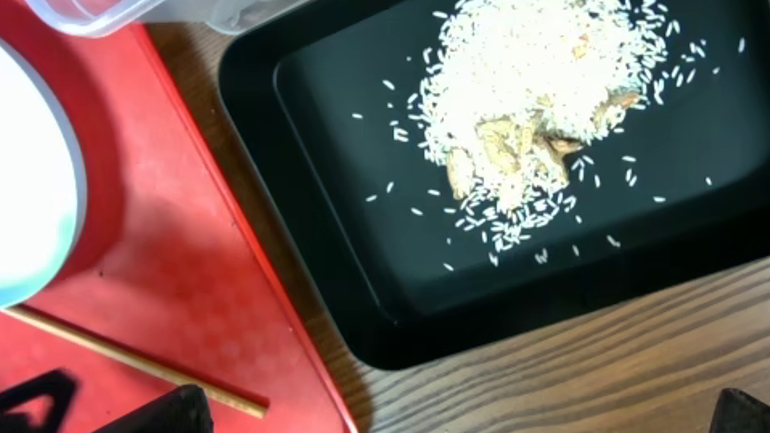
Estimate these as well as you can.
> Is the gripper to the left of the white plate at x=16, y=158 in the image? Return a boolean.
False
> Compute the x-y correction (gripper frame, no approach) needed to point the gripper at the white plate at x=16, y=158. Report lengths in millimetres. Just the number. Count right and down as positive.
[-260, 21]
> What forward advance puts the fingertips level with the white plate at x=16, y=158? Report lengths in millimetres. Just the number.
216
